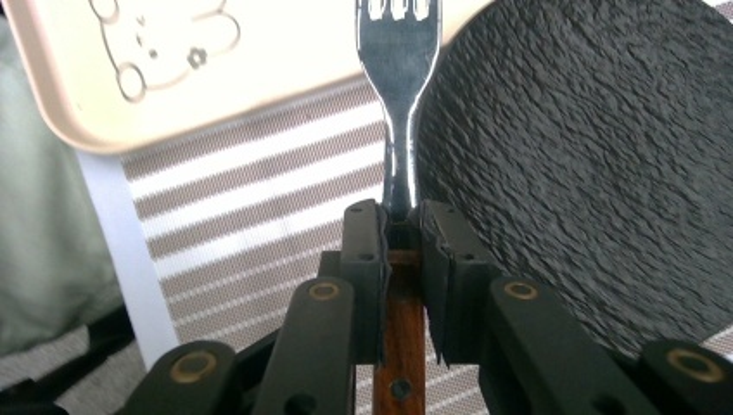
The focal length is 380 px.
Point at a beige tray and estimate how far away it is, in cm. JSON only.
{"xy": [149, 68], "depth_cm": 20.5}
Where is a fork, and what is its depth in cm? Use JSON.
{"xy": [398, 28], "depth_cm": 9.1}
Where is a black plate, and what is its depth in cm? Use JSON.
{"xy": [576, 151], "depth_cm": 21.0}
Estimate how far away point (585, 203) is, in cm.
20.9
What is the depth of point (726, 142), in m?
0.21
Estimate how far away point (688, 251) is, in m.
0.20
